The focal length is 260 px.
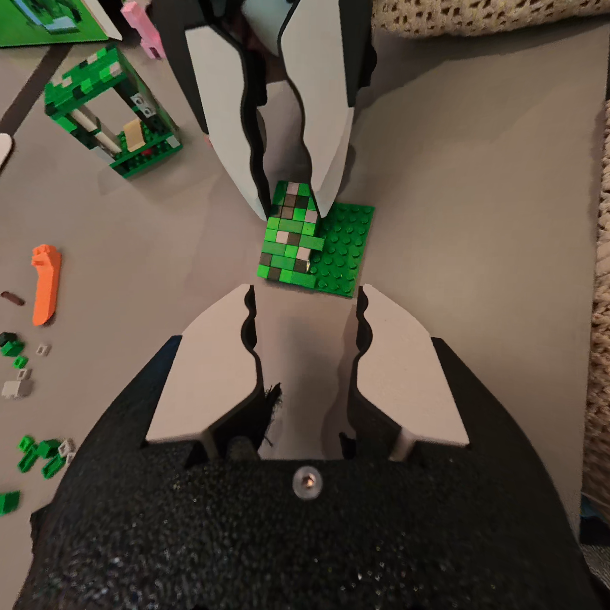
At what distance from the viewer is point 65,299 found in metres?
0.215

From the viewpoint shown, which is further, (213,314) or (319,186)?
(319,186)

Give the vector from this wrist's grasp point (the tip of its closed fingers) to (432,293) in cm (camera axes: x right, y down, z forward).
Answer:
(7.4, 0.2, 0.6)

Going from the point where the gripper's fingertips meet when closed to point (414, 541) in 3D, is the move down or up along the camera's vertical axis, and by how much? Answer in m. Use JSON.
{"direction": "down", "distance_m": 0.048}

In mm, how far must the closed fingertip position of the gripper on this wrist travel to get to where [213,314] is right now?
57

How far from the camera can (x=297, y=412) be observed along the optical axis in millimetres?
148

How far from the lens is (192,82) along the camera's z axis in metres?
0.129

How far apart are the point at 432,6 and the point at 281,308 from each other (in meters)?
0.223

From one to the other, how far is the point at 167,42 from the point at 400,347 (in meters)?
0.175

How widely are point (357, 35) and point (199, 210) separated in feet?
0.502

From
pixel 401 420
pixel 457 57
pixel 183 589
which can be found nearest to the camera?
pixel 183 589

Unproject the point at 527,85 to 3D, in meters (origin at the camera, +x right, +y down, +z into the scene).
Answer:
(0.150, -0.148, 0.172)

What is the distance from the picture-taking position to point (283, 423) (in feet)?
0.486

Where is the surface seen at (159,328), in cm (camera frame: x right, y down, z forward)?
(-10.6, 1.7, 18.6)

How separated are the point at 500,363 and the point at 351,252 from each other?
10.1cm

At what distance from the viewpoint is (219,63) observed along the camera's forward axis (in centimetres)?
12.3

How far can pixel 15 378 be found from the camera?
0.665 feet

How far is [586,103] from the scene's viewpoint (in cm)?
16.0

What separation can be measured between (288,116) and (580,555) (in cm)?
31.3

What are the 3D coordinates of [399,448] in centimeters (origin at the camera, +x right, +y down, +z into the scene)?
(2.4, 3.6, 6.5)

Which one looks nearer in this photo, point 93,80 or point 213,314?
point 213,314

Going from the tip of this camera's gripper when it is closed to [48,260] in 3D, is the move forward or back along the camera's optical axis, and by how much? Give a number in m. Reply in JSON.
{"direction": "forward", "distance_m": 0.076}

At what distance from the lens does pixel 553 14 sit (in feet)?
0.559

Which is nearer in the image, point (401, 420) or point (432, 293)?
point (401, 420)

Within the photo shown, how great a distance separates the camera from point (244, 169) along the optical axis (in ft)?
0.483

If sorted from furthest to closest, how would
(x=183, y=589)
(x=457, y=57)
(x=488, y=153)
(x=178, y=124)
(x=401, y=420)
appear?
(x=178, y=124), (x=457, y=57), (x=488, y=153), (x=401, y=420), (x=183, y=589)

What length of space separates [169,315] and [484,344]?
0.201 metres
